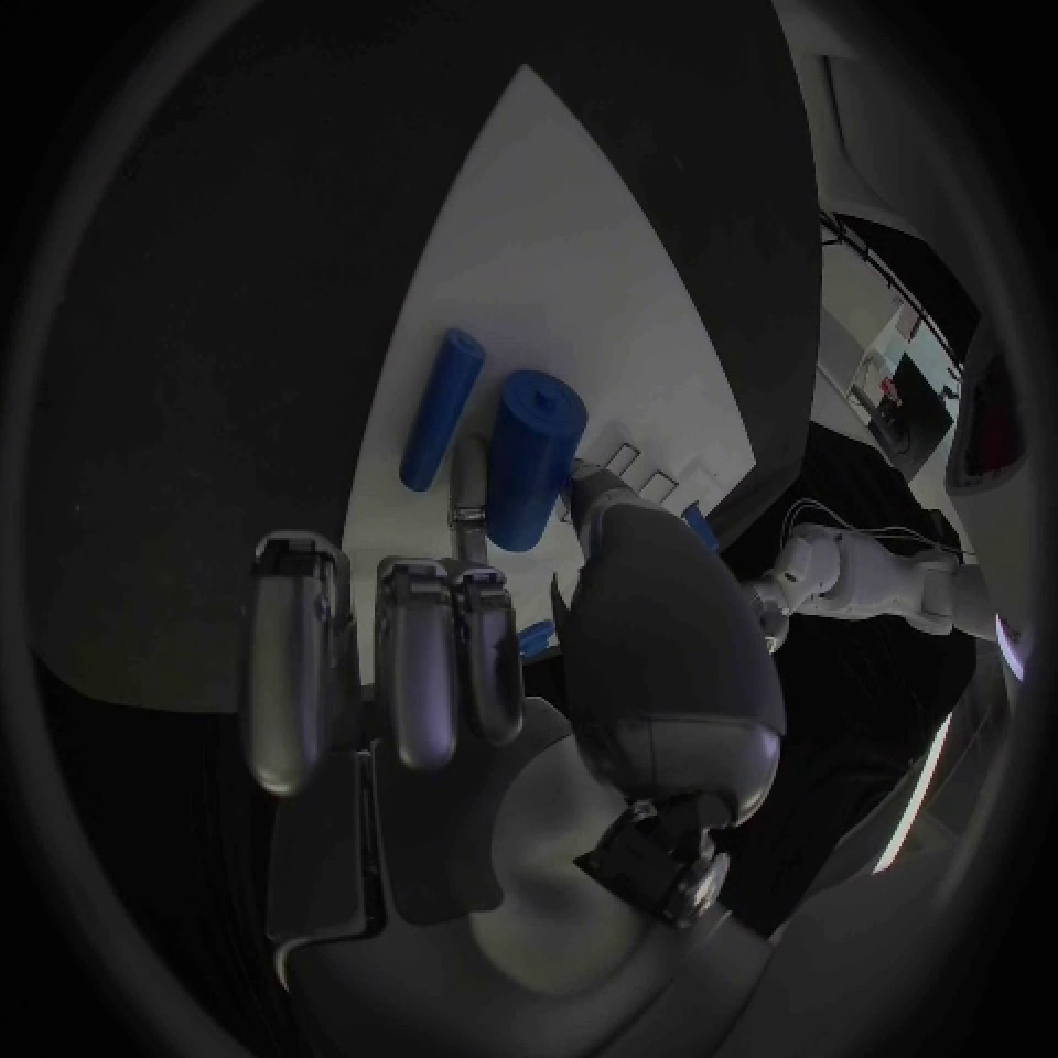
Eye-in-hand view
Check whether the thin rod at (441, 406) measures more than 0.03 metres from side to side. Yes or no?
No
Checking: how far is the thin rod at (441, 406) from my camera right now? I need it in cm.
8.9 centimetres
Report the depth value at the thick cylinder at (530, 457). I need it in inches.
3.9 inches
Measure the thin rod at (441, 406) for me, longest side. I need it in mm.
49 millimetres
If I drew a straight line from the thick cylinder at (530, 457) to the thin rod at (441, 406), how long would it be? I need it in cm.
3.2 centimetres
